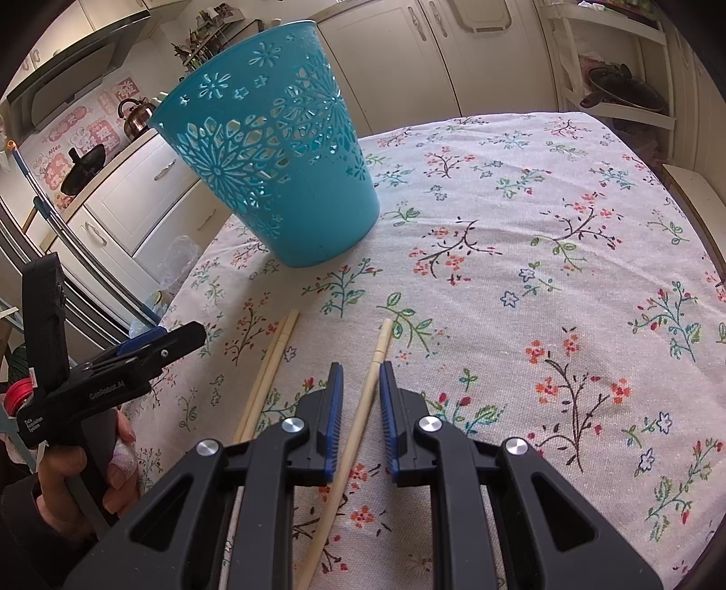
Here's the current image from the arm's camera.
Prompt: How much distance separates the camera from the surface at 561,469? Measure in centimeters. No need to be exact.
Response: 7 centimeters

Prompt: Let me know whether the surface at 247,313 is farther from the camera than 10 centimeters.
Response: yes

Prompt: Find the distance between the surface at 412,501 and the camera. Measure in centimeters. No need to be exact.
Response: 9 centimeters

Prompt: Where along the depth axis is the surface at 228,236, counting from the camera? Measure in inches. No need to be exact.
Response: 12 inches

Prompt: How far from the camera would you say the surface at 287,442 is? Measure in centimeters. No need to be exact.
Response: 7 centimeters

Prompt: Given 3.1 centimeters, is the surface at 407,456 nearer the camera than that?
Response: no

